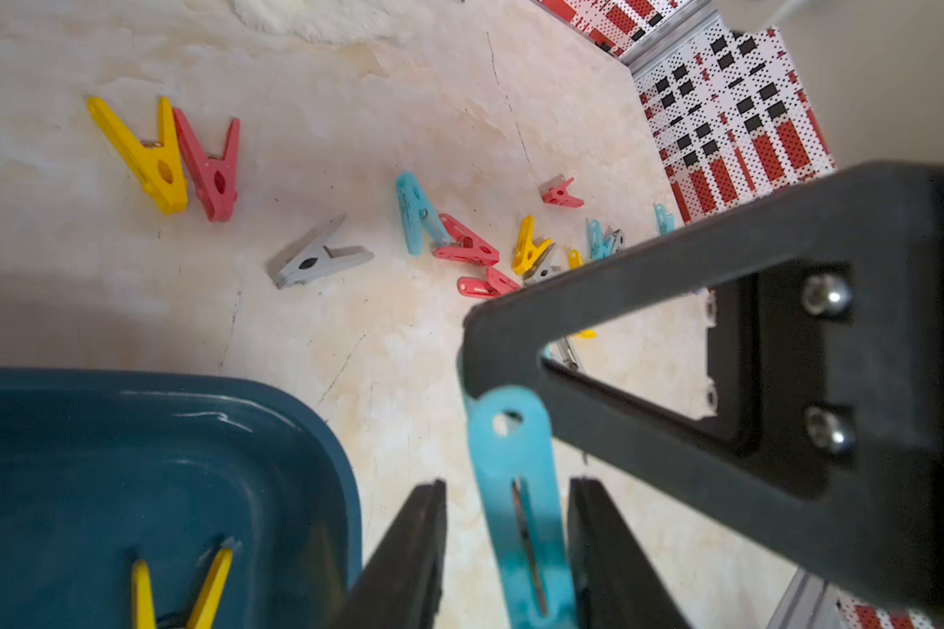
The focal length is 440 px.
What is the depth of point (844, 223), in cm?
6.9
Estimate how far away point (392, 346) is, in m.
0.26
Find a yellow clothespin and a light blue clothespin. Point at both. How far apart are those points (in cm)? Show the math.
Yellow clothespin: pixel (153, 163), depth ≈ 20.0 cm
Light blue clothespin: pixel (508, 420), depth ≈ 8.6 cm
Gap in the image plane ≈ 17.3 cm
Depth gap = 20.0 - 8.6 = 11.4 cm
Distance = sqrt(gap in the image plane^2 + depth gap^2) = sqrt(17.3^2 + 11.4^2) = 20.7 cm
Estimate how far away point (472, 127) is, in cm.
39.6
